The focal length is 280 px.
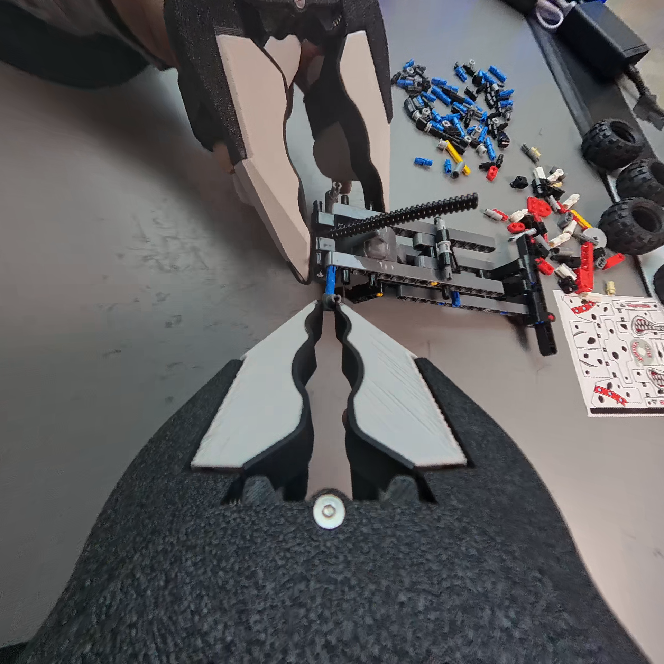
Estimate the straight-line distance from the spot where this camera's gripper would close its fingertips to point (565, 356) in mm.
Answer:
206

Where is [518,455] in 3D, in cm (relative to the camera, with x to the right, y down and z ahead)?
(4.4, 2.9, 6.5)

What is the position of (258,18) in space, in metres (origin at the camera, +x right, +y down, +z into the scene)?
(-0.029, -0.126, 0.111)

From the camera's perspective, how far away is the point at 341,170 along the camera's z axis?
17.9 centimetres

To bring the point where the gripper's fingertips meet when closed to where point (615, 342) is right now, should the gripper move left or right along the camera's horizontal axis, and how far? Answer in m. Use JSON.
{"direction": "right", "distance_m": 0.246}

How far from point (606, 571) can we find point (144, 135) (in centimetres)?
43.4

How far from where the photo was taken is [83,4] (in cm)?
14.8

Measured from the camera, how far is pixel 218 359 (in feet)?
0.554

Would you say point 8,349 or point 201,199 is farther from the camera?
point 201,199

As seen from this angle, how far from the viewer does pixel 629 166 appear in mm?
291

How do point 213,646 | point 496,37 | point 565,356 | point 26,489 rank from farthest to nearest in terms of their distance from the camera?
point 496,37 > point 565,356 > point 26,489 > point 213,646

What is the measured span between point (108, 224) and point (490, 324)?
0.914 feet

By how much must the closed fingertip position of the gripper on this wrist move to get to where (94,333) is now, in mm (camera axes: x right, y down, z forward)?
(-135, 16, 6)

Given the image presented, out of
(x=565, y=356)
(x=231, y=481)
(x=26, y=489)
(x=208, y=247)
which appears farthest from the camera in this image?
(x=565, y=356)

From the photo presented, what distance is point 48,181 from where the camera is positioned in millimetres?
178

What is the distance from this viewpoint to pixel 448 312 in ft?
0.704

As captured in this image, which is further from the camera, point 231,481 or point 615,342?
point 615,342

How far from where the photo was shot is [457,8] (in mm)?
350

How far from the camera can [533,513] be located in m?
0.055

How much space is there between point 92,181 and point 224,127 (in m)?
0.136

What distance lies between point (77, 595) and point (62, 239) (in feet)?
0.661

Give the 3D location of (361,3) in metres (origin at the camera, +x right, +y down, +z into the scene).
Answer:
(0.014, -0.154, 0.131)

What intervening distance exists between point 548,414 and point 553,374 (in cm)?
3.3

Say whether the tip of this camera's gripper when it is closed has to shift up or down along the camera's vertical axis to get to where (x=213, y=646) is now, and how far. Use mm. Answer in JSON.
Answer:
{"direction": "down", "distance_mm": 57}

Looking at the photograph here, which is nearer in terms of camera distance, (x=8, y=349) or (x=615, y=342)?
(x=8, y=349)

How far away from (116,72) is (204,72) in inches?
6.94

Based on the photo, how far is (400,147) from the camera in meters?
0.256
